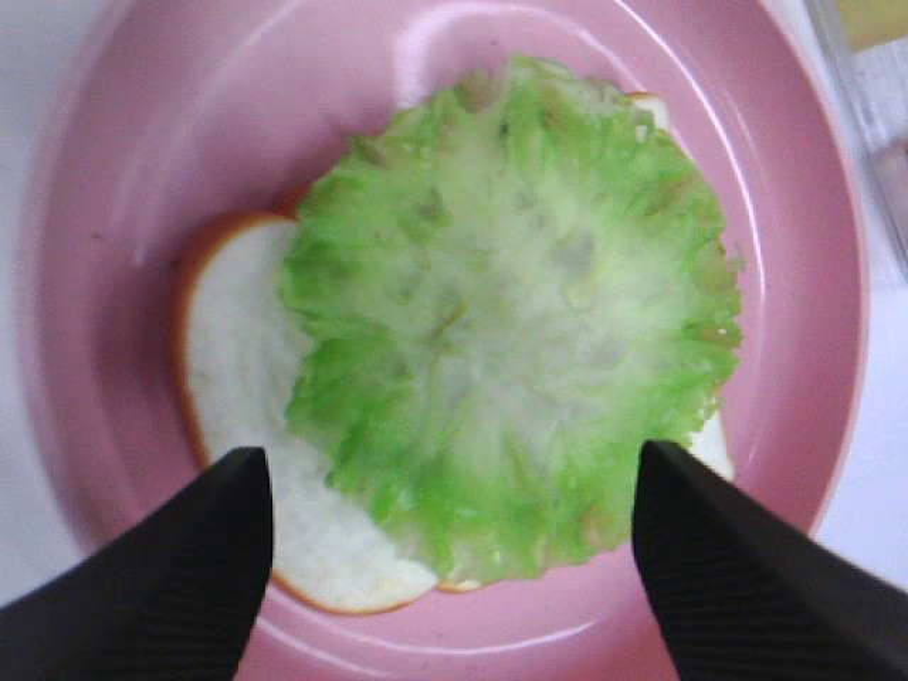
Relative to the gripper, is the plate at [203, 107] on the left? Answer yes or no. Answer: Yes
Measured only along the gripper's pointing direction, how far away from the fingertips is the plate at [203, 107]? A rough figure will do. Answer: The plate at [203, 107] is 0.05 m ahead.
